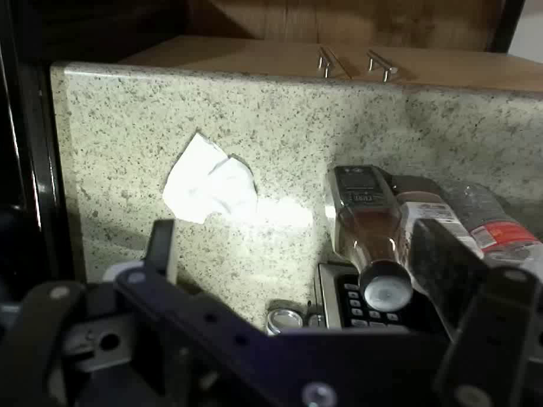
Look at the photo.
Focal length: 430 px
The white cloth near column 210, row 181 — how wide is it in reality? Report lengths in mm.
My estimate is 123 millimetres.

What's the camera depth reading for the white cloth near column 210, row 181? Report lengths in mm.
560 millimetres from the camera.

